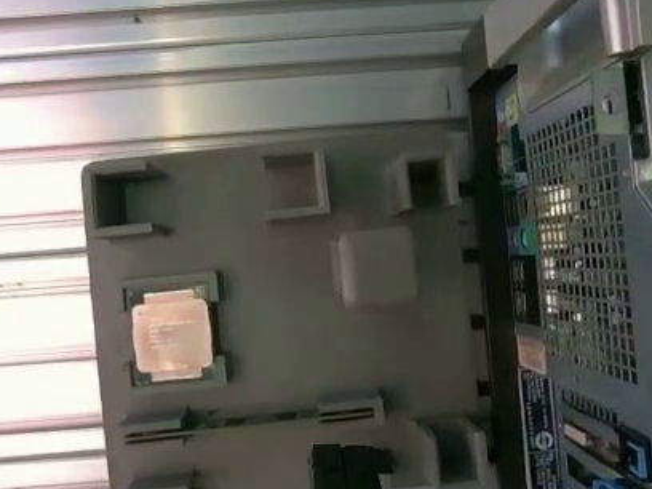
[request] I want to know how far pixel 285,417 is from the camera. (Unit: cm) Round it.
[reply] Maybe 36cm.
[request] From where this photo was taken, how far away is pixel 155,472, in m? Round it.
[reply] Somewhere near 0.36m.
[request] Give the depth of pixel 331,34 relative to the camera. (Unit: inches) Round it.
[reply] Around 15in.
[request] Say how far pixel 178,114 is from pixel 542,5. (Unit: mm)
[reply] roughly 212mm
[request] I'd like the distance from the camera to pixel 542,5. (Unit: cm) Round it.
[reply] 26cm.
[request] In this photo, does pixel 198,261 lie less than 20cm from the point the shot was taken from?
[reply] No.
